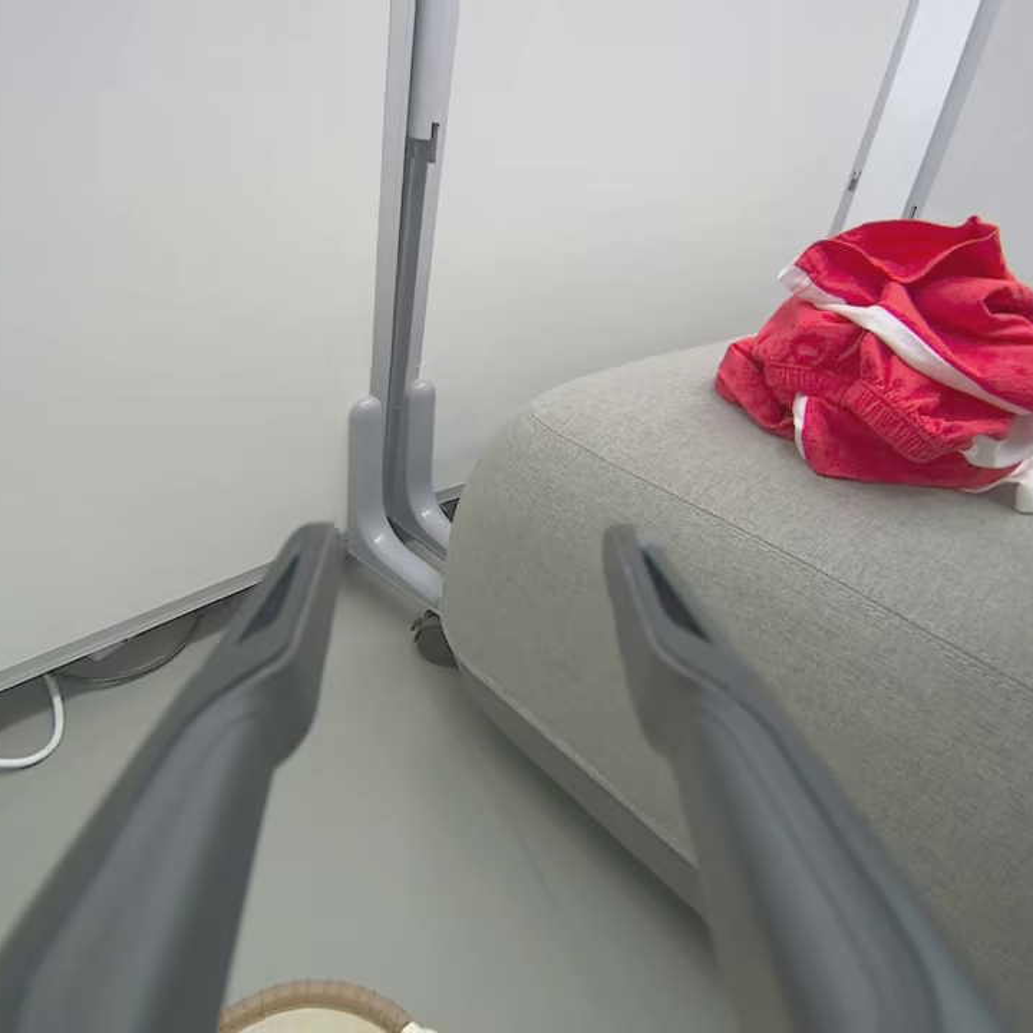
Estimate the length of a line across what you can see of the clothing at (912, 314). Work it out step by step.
Real size ≈ 16.3 cm
Endpoints: (882, 481), (929, 222)
Apparent size = sqrt((929 - 882)^2 + (481 - 222)^2) = 263 px
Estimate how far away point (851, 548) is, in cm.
37.1
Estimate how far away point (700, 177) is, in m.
0.961
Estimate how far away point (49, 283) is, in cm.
46.0
